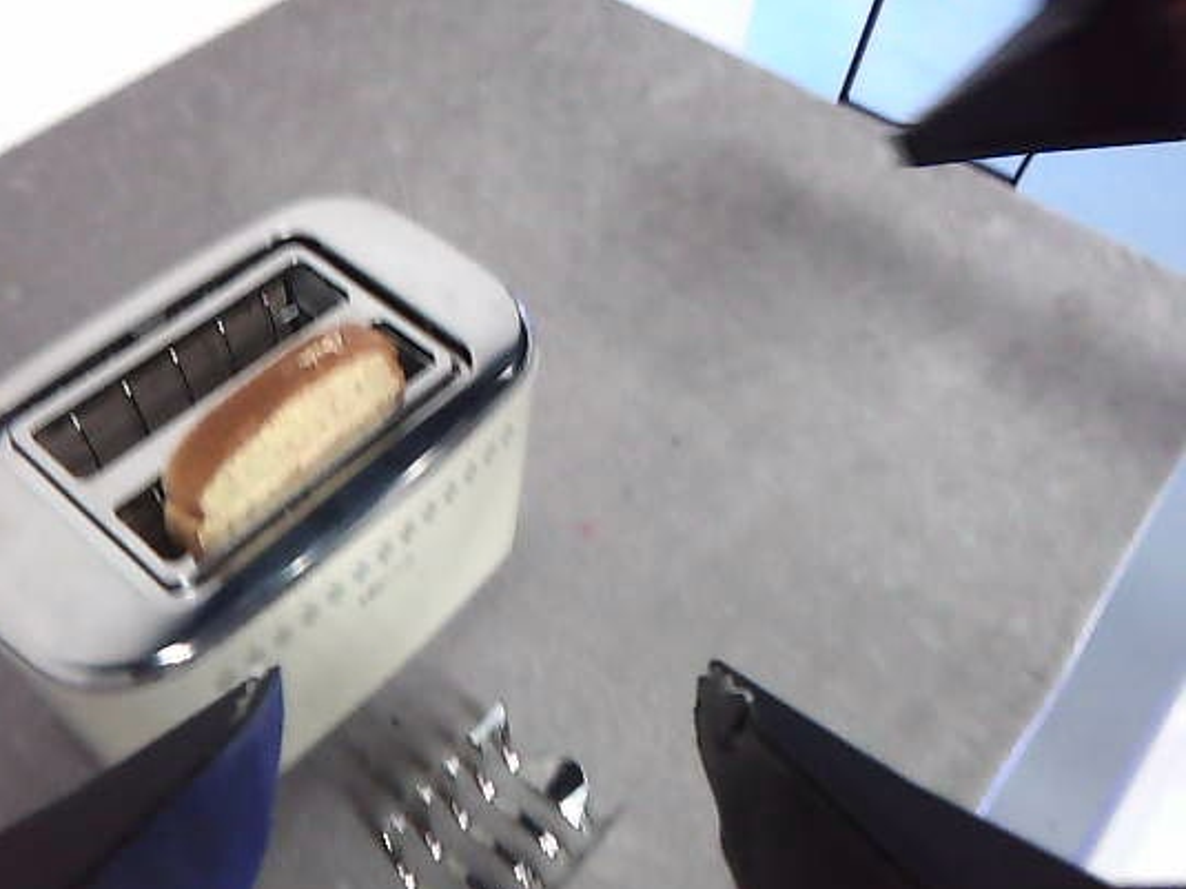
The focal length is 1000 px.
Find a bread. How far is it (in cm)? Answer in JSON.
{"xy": [282, 433], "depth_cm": 36.0}
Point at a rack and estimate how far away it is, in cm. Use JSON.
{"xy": [482, 852], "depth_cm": 49.2}
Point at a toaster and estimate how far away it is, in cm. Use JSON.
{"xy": [413, 564], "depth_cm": 44.6}
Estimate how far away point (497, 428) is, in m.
0.438
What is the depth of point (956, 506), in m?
0.617
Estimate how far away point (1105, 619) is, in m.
0.586
